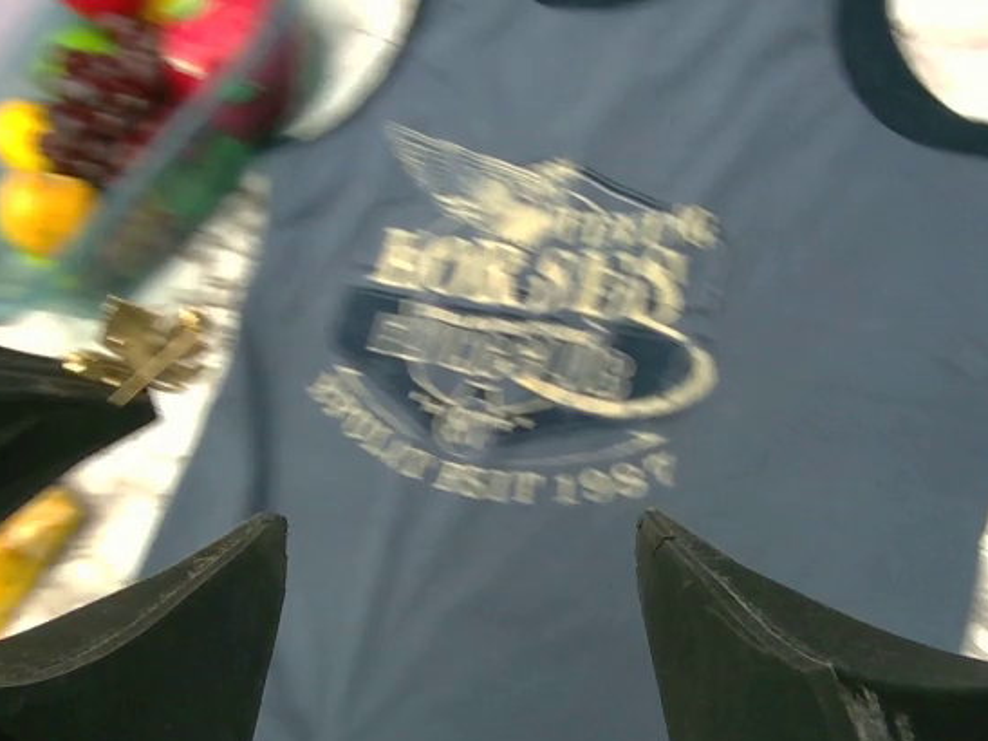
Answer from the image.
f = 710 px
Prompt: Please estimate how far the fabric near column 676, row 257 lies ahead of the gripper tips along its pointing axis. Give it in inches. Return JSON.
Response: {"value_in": 9.1}

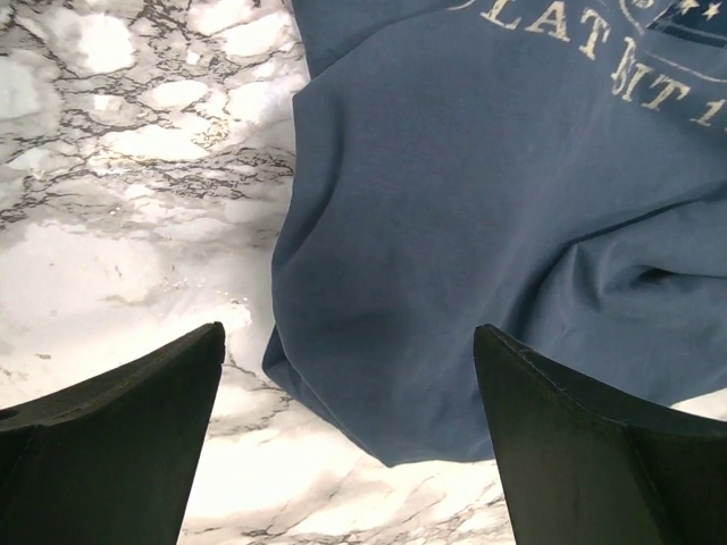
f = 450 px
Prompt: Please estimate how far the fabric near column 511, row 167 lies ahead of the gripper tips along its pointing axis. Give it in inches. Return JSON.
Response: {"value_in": 3.0}

